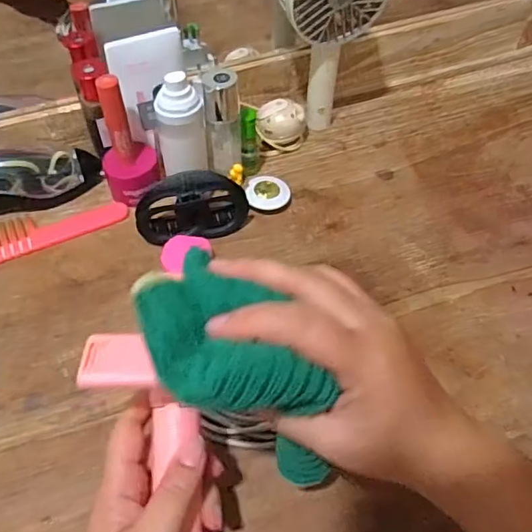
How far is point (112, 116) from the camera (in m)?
0.465
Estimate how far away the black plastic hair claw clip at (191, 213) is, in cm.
48.3
